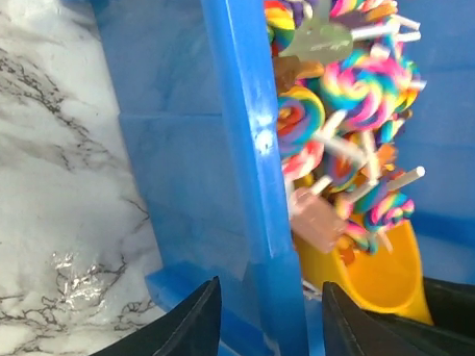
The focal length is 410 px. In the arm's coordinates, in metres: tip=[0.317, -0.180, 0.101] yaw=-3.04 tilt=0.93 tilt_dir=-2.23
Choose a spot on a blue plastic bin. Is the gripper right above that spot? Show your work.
Blue plastic bin: at (185, 46)
Going straight down, the gripper lands at: (168, 247)
Gap right in the picture ≈ -0.026 m, ignoring height (the point only appears right of the landing spot because of the viewpoint)
Gap up in the picture ≈ 0.080 m
Picture right, in the arm's axes = (cos(yaw), sin(yaw)) = (cos(-3.04), sin(-3.04)) = (-0.995, -0.101)
Picture up, in the arm's axes = (-sin(yaw), cos(yaw)) = (0.101, -0.995)
Move = gap right × picture right + gap up × picture up = -0.026 × (-0.995, -0.101) + 0.080 × (0.101, -0.995) = (0.034, -0.077) m
Target = tip + move = (0.317, -0.180) + (0.034, -0.077) = (0.351, -0.257) m
Length of the move = √(0.034² + (-0.077)²) = 0.084 m
Lined up (within 0.02 m)? 0.084 ≥ 0.02, so no
